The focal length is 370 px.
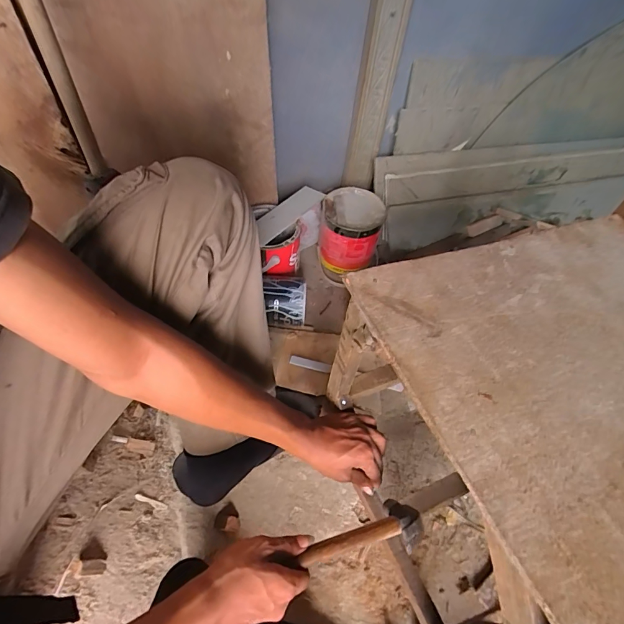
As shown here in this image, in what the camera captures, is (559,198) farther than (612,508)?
Yes

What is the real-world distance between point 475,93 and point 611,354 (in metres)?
0.851

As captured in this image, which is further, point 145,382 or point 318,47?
point 318,47

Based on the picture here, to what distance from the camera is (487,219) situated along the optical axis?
40.42 inches

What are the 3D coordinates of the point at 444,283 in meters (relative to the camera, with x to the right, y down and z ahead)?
(0.132, -0.028, 0.367)

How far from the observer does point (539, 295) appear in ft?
1.218

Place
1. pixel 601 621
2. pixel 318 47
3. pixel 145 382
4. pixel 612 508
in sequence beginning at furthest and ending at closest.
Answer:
pixel 318 47 → pixel 145 382 → pixel 612 508 → pixel 601 621

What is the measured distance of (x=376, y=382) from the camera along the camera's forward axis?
1.848 feet

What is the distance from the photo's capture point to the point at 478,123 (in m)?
0.963

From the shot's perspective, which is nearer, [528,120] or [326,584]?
[326,584]

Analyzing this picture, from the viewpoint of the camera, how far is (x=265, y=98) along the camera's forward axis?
721mm

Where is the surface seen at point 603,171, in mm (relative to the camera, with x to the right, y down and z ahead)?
(879, -424, 1110)

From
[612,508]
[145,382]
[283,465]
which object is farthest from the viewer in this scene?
[283,465]

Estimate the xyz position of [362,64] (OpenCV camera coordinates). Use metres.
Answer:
(0.105, -0.513, 0.766)

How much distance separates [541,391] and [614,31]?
1.231m

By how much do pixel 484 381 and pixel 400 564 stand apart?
32.7cm

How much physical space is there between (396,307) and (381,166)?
0.683m

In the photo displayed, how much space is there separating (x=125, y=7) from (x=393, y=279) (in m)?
0.616

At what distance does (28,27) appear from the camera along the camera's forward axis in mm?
534

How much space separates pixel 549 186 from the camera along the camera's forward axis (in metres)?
1.092

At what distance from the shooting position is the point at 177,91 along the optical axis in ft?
2.207

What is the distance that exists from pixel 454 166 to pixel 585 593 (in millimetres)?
960

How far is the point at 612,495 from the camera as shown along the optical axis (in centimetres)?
25.6
